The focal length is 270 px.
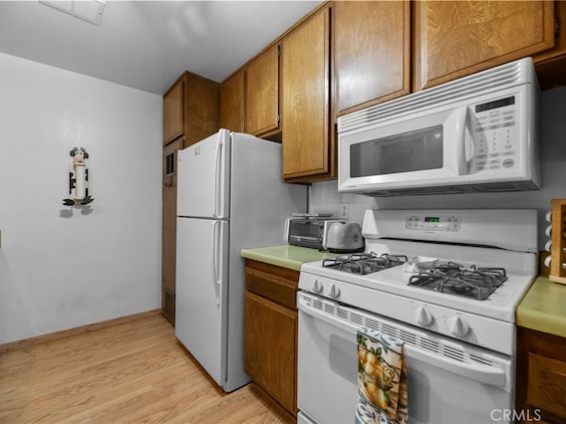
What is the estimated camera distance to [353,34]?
1464 millimetres

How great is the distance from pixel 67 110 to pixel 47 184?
693mm

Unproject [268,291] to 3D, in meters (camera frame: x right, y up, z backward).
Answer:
(-0.08, -0.44, -1.53)

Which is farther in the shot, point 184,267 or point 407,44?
point 184,267

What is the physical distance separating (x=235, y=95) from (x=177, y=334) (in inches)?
83.9

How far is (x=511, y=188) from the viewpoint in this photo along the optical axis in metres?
1.16

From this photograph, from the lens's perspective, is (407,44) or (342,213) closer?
(407,44)

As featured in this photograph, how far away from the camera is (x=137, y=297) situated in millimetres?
2843

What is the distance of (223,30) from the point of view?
192 cm

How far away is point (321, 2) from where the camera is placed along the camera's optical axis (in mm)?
1643

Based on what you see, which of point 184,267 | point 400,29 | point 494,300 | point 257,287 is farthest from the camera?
point 184,267

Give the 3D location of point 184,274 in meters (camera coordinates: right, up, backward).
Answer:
(-0.77, -0.49, -2.12)

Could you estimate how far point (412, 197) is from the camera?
1546 mm

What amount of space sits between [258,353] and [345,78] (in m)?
1.64

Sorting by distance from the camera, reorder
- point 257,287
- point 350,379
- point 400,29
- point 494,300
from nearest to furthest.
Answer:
point 494,300
point 350,379
point 400,29
point 257,287

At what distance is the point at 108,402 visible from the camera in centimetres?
162

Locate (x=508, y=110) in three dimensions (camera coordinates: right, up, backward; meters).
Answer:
(0.77, 0.35, -0.94)

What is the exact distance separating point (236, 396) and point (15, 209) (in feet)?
7.66

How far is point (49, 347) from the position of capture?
227cm

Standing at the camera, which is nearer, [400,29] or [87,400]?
[400,29]

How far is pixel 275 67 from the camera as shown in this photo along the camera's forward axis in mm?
2008

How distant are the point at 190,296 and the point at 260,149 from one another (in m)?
1.19

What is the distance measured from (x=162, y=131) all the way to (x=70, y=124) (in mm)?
810
